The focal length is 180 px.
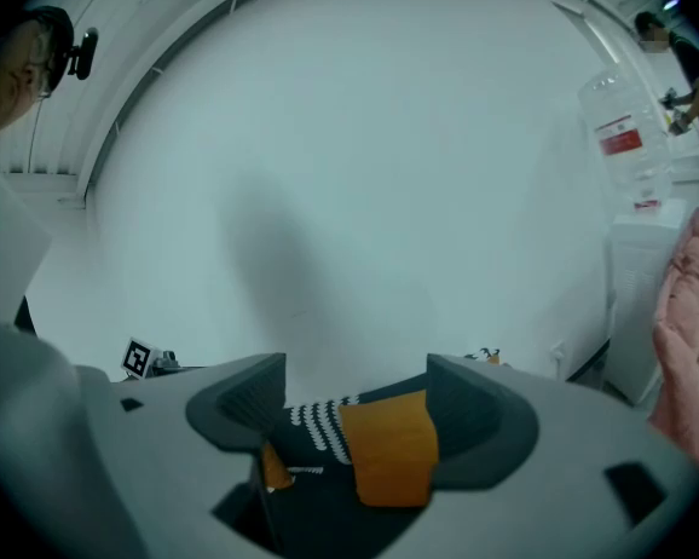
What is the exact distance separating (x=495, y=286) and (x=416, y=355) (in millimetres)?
330

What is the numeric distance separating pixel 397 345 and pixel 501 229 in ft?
1.566

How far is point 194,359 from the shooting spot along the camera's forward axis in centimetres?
71.5

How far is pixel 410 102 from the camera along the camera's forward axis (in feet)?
1.242

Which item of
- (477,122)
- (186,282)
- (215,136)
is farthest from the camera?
(186,282)

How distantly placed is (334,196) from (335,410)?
2.373ft

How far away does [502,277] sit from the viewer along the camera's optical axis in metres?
0.465

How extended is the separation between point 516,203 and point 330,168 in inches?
22.38

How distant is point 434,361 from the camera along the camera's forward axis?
0.252 ft

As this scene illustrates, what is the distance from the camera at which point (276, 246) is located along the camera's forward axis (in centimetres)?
53.0

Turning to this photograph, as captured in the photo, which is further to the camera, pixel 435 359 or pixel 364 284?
pixel 364 284

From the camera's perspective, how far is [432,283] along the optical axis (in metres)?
0.498

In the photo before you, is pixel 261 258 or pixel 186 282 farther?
pixel 186 282

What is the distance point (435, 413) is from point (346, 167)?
21.03 inches

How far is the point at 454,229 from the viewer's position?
0.455 metres

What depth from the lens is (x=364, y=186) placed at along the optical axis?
1.507 ft

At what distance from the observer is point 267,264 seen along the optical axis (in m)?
0.547

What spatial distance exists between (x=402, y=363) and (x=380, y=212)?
48.2cm

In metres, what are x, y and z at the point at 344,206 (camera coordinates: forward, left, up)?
(0.479, 0.015, 0.201)

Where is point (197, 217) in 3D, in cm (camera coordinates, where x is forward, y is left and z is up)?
(54.5, 56.6, 22.3)

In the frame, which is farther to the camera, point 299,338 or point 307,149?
point 299,338

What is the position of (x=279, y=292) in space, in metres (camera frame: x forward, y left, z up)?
(0.563, 0.221, -0.042)

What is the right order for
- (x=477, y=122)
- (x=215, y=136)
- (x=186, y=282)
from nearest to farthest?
(x=477, y=122) → (x=215, y=136) → (x=186, y=282)
